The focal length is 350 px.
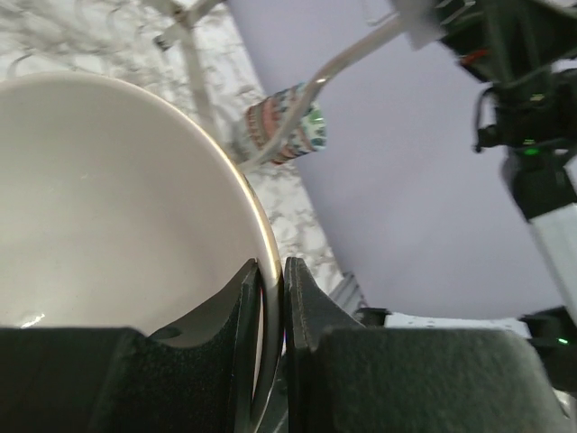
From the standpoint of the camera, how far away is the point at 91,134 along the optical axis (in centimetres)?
16.9

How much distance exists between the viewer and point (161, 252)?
0.193m

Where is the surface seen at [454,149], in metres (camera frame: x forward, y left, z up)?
(0.725, -0.337, 0.149)

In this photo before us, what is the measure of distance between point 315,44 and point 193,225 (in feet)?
2.415

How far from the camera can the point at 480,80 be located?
33.7cm

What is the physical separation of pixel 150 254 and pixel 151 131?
68mm

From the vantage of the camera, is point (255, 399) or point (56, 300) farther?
point (56, 300)

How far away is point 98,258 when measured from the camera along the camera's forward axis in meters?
0.196

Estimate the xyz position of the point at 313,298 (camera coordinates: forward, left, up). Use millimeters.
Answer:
(98, -6, -21)

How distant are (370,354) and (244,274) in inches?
3.58

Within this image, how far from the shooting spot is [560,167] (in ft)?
1.220

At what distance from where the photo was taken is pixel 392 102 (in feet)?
2.475

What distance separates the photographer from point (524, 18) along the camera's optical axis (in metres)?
0.267

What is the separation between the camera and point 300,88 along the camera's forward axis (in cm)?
56.5

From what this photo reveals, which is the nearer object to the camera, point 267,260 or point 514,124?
point 267,260

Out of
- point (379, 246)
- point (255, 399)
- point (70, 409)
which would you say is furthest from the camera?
point (379, 246)

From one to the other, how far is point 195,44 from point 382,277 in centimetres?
63.9

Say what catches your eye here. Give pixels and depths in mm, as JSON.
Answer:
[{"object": "cream bowl", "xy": [107, 198], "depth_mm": 191}]
